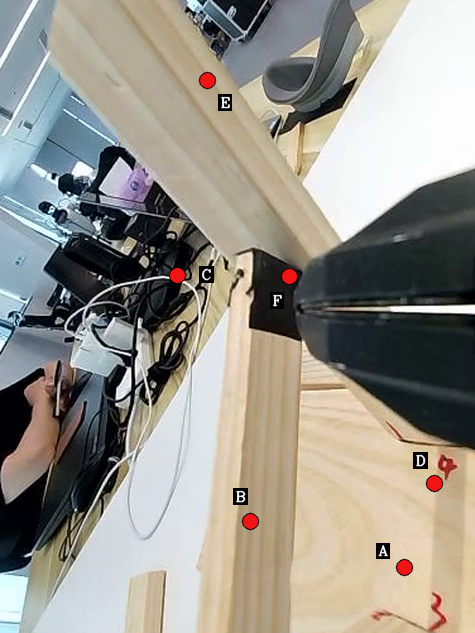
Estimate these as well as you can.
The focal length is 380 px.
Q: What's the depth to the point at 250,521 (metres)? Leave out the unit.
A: 0.103
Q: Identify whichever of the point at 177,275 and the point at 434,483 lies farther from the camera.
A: point at 177,275
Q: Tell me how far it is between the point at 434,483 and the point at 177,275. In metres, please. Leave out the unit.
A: 0.693
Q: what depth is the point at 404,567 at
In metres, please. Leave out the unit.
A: 0.182
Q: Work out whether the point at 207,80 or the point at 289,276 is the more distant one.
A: point at 289,276
